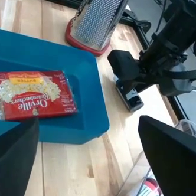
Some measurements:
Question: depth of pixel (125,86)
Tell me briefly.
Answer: It's 0.44 meters away.

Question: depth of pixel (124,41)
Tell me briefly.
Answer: It's 0.64 meters away.

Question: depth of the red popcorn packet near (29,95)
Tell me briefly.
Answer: It's 0.33 meters away.

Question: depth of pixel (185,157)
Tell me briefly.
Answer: It's 0.07 meters away.

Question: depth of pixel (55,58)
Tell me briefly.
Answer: It's 0.39 meters away.

